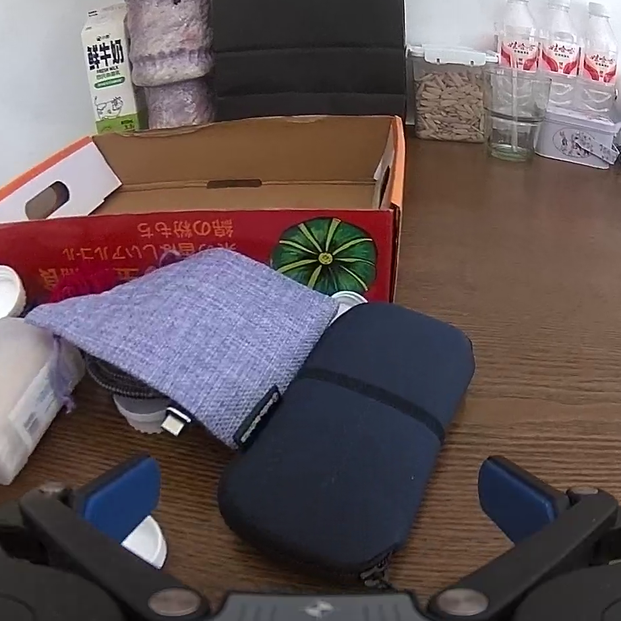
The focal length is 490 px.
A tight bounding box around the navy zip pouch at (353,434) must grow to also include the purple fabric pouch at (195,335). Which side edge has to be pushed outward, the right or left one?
left
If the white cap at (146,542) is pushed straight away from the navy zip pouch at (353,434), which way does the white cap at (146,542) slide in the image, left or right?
left
